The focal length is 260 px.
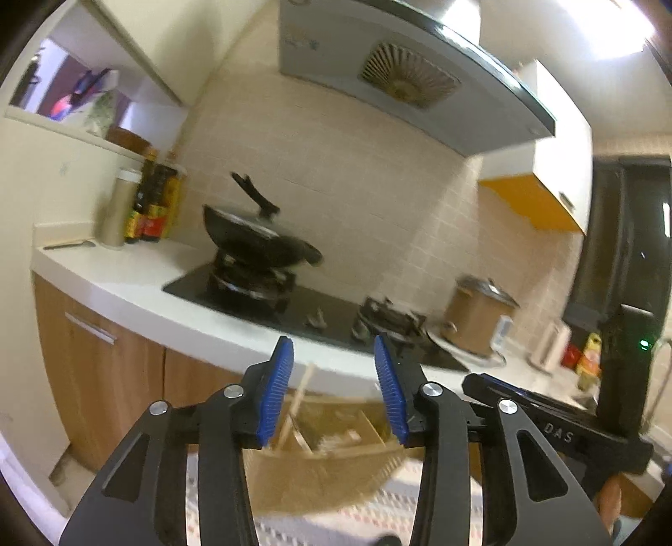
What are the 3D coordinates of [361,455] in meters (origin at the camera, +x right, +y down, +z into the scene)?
(0.023, 0.158, 0.191)

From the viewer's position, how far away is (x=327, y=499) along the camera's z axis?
20.9cm

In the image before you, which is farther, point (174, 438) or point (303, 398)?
point (303, 398)

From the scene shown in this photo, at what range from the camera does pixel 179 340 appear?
333 millimetres

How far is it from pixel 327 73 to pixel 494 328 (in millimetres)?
1088

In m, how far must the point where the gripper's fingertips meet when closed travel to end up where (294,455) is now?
0.11

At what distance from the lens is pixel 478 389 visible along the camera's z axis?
162 mm

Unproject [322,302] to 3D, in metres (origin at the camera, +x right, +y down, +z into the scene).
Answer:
(-0.038, 0.070, 0.748)

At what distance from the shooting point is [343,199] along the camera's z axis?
0.92 m

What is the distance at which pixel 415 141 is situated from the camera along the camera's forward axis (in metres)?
0.92

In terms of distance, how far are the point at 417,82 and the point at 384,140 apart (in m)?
0.30

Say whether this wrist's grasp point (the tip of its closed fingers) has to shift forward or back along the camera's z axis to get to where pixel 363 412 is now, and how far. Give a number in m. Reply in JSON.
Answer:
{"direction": "forward", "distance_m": 0.137}

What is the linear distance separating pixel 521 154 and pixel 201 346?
1.17 meters

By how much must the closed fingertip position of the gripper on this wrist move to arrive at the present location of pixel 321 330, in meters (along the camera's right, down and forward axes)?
(-0.029, 0.070, 0.383)

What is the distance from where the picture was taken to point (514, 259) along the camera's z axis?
1.13 m

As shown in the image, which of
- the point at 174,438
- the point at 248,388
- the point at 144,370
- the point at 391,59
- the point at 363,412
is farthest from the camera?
the point at 391,59

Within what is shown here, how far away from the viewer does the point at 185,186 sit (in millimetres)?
804

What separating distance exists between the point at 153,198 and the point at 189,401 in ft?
1.97

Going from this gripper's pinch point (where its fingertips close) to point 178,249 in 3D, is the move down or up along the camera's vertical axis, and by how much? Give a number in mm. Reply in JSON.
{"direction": "up", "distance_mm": 125}

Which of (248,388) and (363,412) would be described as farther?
(363,412)

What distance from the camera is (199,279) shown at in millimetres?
526

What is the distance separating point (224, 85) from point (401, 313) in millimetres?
1073

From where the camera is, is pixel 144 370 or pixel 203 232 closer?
pixel 144 370

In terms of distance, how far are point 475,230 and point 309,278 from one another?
0.77 metres

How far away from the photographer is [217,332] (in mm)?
359

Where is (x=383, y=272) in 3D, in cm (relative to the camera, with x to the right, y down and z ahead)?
(18.9, -2.1, 100.8)

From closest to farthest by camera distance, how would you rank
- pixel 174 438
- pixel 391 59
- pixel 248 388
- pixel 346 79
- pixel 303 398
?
pixel 174 438, pixel 248 388, pixel 303 398, pixel 391 59, pixel 346 79
